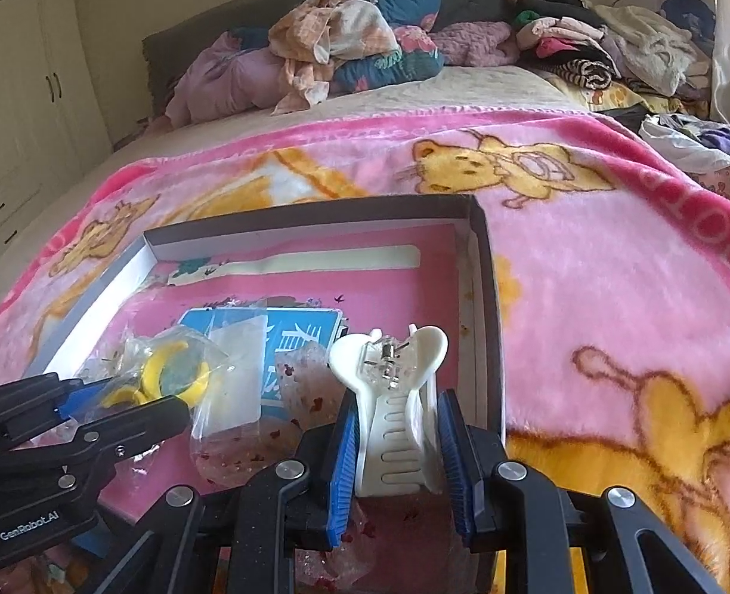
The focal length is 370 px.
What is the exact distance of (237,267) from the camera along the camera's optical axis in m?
0.280

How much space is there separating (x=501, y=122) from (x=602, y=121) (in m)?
0.177

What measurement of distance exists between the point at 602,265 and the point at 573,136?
0.991 feet

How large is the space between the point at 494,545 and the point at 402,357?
6.8 centimetres

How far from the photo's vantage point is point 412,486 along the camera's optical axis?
0.100 meters

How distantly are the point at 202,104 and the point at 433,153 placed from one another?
3.879ft

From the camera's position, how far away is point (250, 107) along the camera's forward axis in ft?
3.602

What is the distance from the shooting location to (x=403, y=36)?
2.861 feet

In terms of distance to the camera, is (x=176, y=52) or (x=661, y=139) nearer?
(x=661, y=139)

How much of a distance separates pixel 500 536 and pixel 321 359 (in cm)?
10.8

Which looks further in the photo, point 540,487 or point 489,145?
point 489,145

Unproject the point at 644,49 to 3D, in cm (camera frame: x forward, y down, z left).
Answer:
(82.7, -95.9, -101.0)

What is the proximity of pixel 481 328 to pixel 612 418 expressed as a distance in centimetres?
7.7

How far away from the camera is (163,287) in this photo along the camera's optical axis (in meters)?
0.285

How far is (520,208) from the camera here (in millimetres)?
279

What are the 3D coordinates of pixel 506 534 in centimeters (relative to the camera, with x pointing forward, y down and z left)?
(6.0, 4.9, -2.8)

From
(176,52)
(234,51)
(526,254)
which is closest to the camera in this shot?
(526,254)

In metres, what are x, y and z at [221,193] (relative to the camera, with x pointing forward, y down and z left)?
(0.432, -0.133, 0.185)

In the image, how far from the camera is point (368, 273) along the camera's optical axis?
9.48 inches

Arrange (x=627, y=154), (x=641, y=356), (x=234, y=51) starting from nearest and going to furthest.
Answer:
1. (x=641, y=356)
2. (x=627, y=154)
3. (x=234, y=51)

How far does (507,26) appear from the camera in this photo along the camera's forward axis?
1165mm

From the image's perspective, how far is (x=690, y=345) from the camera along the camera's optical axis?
5.59 inches

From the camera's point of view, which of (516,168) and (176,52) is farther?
(176,52)
